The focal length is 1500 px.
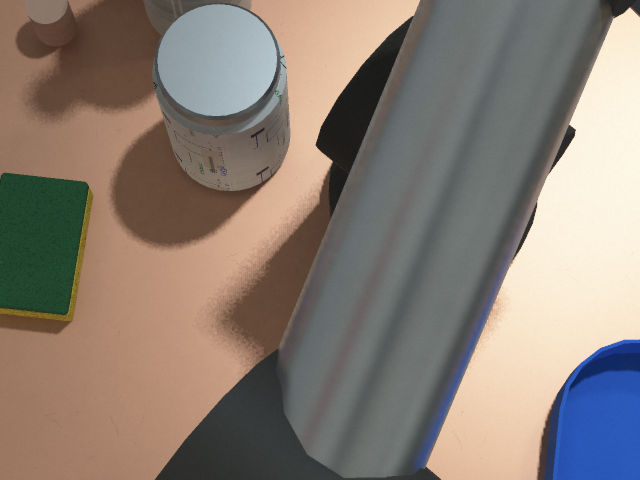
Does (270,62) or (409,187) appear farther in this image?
(270,62)

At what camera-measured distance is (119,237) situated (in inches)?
39.96

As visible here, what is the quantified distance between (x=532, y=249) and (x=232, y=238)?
0.203 m

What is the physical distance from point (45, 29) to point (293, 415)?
0.472m

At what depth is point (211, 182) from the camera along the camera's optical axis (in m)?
1.003

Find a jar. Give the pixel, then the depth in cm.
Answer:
[223,95], 88.9 cm

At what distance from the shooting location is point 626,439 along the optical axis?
3.203 ft

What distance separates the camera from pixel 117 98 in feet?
3.414

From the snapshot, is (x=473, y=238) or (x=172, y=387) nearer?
(x=473, y=238)

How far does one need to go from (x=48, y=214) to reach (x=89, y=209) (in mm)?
32

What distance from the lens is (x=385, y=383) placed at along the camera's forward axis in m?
0.632

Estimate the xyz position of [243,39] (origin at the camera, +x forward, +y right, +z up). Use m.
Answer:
(0.898, -0.046, 0.120)

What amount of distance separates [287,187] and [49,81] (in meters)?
0.184

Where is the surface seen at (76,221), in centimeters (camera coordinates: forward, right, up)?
(99.0, -16.1, 1.2)

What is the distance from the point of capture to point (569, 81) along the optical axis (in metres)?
0.636

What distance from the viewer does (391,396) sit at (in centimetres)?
63.4

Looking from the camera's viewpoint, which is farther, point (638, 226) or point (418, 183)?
point (638, 226)

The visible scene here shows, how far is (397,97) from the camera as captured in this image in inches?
25.29
